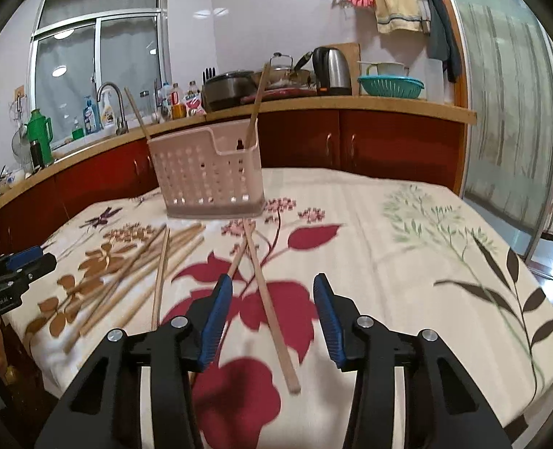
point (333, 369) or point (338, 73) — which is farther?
point (338, 73)

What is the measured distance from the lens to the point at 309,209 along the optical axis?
1.160 feet

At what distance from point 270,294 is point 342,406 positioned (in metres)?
0.12

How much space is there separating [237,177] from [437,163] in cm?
54.2

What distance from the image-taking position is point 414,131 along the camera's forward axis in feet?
1.61

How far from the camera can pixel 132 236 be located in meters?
0.33

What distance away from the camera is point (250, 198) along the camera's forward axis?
33.6cm

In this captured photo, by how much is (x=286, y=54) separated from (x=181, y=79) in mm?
795

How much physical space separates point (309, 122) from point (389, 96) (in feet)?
1.29

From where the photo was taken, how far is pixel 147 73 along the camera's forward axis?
47.90 inches

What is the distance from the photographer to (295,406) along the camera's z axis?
110 millimetres

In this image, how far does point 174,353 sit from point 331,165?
720 millimetres

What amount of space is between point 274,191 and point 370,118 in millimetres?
387

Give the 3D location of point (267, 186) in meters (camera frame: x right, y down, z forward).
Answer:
(-0.020, -0.081, 0.472)

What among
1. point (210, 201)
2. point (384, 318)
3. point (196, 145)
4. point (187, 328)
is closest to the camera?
point (187, 328)

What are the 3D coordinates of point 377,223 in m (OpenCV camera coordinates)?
(0.145, -0.002, 0.297)

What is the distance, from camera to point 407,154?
0.54m

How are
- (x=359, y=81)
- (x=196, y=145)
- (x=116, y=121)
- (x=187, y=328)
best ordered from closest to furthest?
1. (x=187, y=328)
2. (x=196, y=145)
3. (x=359, y=81)
4. (x=116, y=121)

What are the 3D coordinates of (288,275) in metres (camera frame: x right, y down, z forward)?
(0.012, 0.053, 0.226)

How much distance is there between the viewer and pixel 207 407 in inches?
4.31

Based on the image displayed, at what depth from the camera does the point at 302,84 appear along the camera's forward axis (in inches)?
36.85

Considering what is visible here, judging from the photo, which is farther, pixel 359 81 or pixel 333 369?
pixel 359 81

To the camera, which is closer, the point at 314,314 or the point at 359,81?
the point at 314,314
